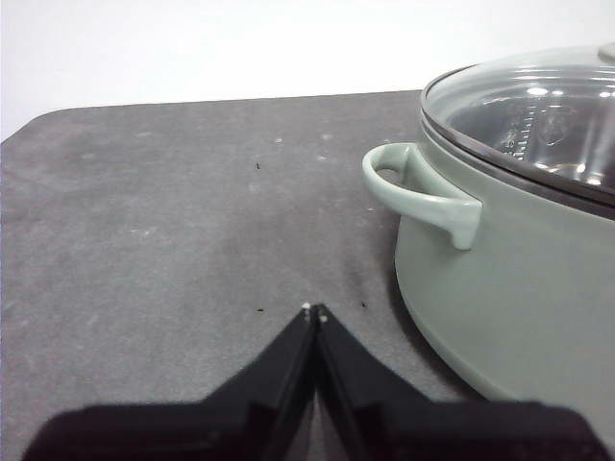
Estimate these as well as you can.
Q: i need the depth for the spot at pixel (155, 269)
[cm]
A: 33.9
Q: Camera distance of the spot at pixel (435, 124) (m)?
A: 0.215
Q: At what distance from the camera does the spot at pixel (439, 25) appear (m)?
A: 0.691
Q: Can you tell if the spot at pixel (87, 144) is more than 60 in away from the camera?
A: no
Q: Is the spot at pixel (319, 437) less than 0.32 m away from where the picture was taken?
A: yes
